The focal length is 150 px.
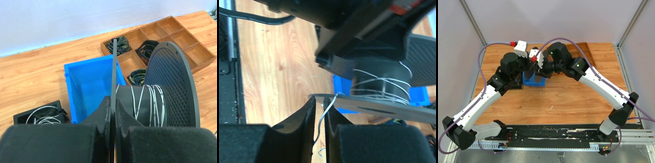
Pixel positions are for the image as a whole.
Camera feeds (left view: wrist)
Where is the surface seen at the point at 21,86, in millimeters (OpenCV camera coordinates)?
(-300, 16, 512)

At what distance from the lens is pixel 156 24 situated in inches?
23.92

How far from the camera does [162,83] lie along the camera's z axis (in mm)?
170

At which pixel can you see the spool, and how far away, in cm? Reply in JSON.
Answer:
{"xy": [171, 85], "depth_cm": 14.9}

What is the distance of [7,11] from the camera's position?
462mm

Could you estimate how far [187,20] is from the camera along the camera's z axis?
2.251 feet

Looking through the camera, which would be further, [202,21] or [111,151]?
[202,21]

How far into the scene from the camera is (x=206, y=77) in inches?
20.96

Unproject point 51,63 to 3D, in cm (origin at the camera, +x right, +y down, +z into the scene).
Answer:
(-21.4, -6.9, 55.8)

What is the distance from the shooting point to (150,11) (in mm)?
630

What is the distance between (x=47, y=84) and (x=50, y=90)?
28 mm

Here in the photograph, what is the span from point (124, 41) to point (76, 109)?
0.937 ft

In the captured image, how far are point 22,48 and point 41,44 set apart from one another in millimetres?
72

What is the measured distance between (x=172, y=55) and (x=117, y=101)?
0.254 feet

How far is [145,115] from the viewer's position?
0.160 metres

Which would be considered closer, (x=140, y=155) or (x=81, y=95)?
(x=140, y=155)

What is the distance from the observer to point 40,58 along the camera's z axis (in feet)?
1.862

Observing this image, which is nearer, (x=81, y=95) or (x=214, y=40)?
(x=81, y=95)
